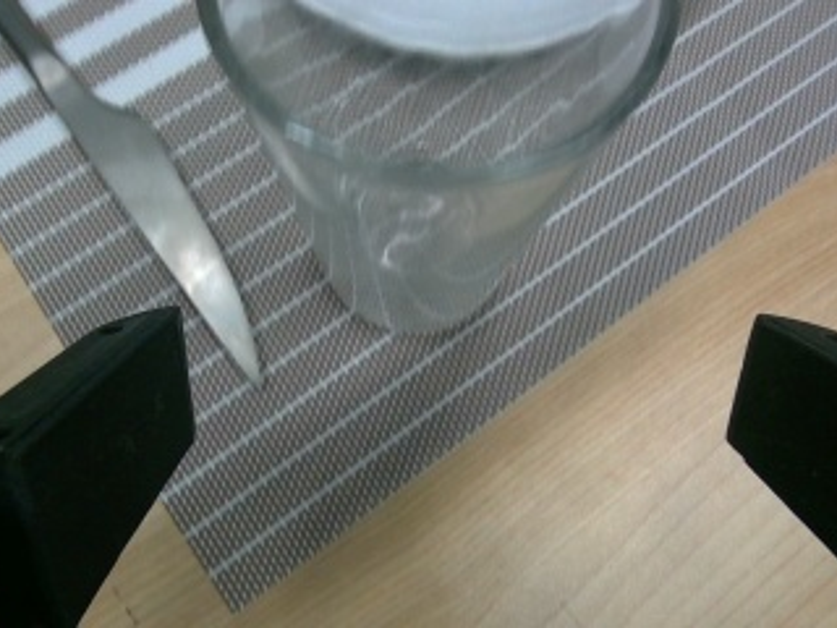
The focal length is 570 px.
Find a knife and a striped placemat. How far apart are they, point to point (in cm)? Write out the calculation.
Knife: at (113, 134), depth ≈ 18.3 cm
Striped placemat: at (791, 71), depth ≈ 19.5 cm
Offset in the image plane ≈ 23.0 cm
Depth offset = 19.5 − 18.3 = 1.2 cm
Total distance = √(offset in the image plane² + depth offset²) = √(23.0² + 1.2²) = 23.0 cm
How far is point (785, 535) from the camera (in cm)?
16.4
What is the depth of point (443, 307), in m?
0.144
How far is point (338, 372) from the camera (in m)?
0.171
